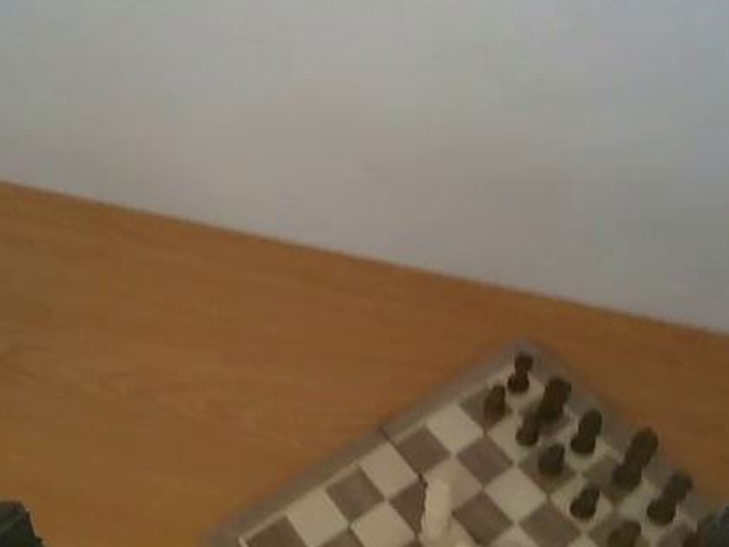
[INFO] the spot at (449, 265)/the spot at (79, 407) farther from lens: The spot at (449, 265).
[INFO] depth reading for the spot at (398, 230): 0.605 m.
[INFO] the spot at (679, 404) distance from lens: 0.528 m.
